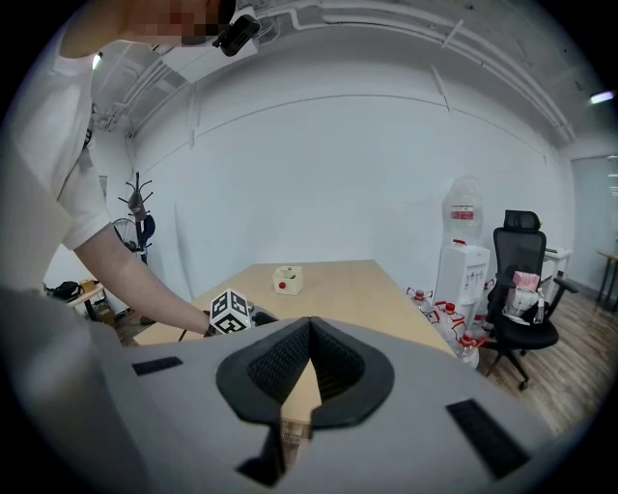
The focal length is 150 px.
How far into the scene is the surface at x=248, y=172, counting from the camera in cm?

The distance from the camera to the surface at x=248, y=172 is 113.1 centimetres.

Give an estimate of the distance between the surface at x=253, y=266 and the surface at x=235, y=141. (in cm)

From the surface at x=253, y=266 to the surface at x=235, y=141 it is 116.9 centimetres.

Let me know how far beyond the surface at x=252, y=309 the surface at x=235, y=141 sits along the viewing direction. (in cm)

The distance from the camera to the surface at x=235, y=141 exceeds that to the surface at x=252, y=309 by 74.8 centimetres.

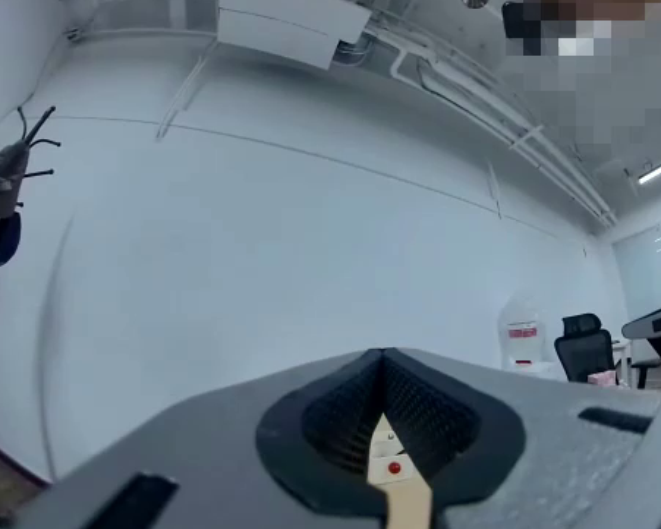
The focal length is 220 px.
How far into the scene is the surface at x=532, y=214, counting from the camera in cm?

The distance from the camera to the surface at x=532, y=214 is 185.0 centimetres.

Give an estimate of the distance between the surface at x=497, y=95 and the surface at x=446, y=95. (in cm)

From the surface at x=497, y=95 to the surface at x=446, y=95 it is 49.2 centimetres.

Let me know how far beyond the surface at x=383, y=229 the surface at x=544, y=182 sits along the viewing direction. (in cm)

The distance from the camera to the surface at x=544, y=182 exceeds that to the surface at x=383, y=229 by 97.1 centimetres.

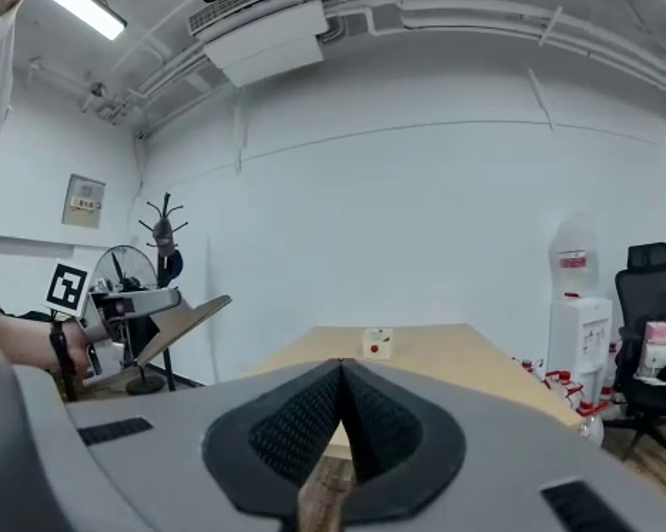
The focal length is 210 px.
How far into the scene is the surface at x=361, y=261, counting from the camera in cm?

The distance from the camera to the surface at x=361, y=261 is 143.7 centimetres.

Give an estimate of the distance between the surface at x=361, y=261 and the surface at x=412, y=94. (in cm)

From the surface at x=361, y=261 to the surface at x=412, y=94 it is 138.6 centimetres.

